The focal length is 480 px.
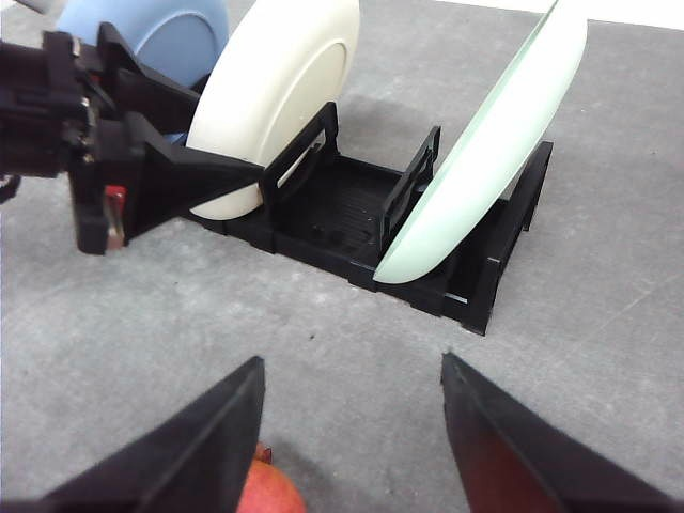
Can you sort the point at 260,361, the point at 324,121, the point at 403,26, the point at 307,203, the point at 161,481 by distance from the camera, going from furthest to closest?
the point at 403,26 → the point at 307,203 → the point at 324,121 → the point at 260,361 → the point at 161,481

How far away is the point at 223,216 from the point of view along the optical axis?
0.358 metres

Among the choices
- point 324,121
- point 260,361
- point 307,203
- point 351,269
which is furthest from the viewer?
point 307,203

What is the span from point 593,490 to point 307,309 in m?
0.301

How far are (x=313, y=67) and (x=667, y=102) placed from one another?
1.236ft

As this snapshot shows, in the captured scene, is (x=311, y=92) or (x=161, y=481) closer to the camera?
(x=161, y=481)

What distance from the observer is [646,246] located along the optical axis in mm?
370

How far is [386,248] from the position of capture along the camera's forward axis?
36.3 cm

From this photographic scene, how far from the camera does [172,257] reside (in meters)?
0.408

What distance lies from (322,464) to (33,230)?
0.346 m

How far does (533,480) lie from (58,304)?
405mm

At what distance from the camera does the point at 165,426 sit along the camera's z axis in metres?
0.088

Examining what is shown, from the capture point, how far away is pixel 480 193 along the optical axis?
22.9 cm

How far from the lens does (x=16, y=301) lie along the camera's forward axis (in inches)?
15.34

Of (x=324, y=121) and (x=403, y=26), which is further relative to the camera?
(x=403, y=26)

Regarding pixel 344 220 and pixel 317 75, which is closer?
pixel 317 75

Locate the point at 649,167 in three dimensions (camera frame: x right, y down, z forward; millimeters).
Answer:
(261, -77, 425)

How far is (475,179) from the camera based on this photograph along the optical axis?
222mm

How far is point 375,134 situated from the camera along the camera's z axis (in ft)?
1.621

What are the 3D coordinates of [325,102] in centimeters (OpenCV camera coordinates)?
(-2.1, -12.6, 39.7)

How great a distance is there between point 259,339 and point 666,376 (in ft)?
0.879

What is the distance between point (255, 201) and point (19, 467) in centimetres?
23.0

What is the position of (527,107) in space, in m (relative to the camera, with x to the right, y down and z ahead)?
(0.078, -0.065, 0.214)
